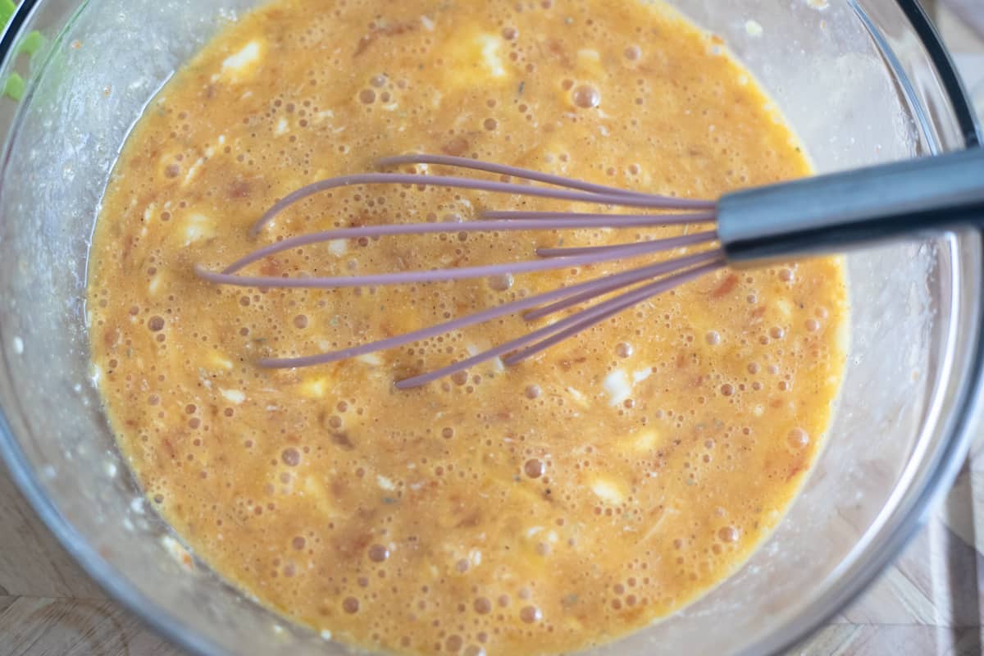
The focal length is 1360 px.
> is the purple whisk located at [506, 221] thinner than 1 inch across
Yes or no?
no
